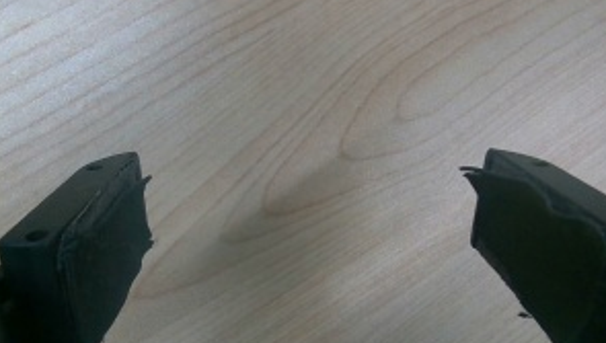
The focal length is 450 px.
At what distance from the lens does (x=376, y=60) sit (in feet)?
0.48

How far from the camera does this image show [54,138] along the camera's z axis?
0.435ft

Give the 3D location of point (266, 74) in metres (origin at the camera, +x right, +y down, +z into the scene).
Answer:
(-0.012, -0.030, 0.142)

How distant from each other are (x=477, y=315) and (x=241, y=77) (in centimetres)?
10.8

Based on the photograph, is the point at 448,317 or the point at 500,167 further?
the point at 448,317

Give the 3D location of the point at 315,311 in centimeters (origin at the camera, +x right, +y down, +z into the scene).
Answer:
(0.4, 4.4, 13.9)

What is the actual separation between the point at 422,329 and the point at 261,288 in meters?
0.05

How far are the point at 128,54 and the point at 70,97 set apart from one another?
22 mm

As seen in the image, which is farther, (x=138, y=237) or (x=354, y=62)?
(x=354, y=62)

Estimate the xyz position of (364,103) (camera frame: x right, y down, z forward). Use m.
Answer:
(0.020, -0.022, 0.146)

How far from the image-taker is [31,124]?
132 mm

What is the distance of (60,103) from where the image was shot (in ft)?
0.44

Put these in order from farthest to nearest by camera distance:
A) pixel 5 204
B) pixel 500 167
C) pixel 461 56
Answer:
pixel 461 56
pixel 5 204
pixel 500 167

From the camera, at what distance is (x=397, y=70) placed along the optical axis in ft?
0.48

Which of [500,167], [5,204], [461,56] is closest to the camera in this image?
[500,167]

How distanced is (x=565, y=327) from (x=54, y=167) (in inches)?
5.34

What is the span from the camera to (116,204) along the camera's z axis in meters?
0.09

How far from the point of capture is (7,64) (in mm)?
132

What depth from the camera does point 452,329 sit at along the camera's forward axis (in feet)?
0.47

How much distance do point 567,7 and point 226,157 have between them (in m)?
0.13

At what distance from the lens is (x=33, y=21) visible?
0.13 m

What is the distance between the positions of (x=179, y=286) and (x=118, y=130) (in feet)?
0.17
